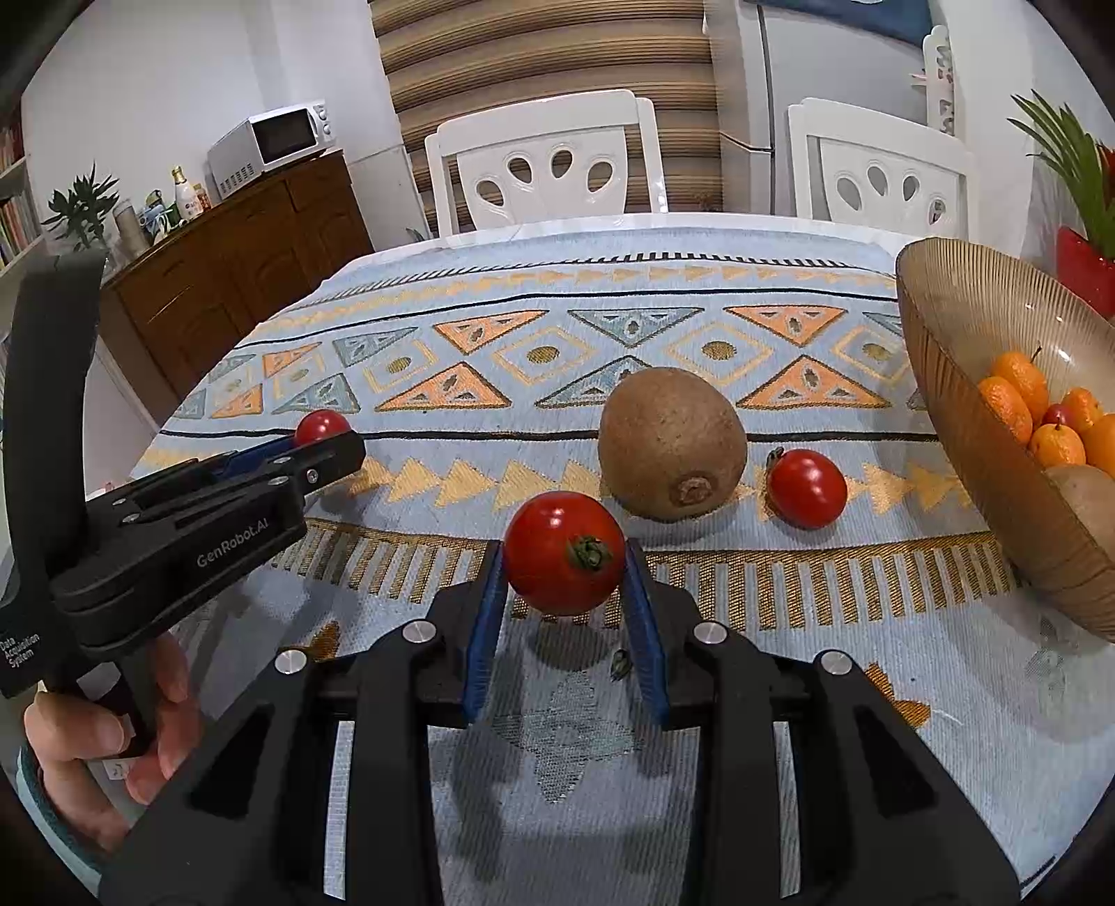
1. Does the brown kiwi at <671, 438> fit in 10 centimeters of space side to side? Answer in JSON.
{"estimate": true}
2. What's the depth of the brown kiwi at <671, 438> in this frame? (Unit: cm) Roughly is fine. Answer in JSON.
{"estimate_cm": 13}
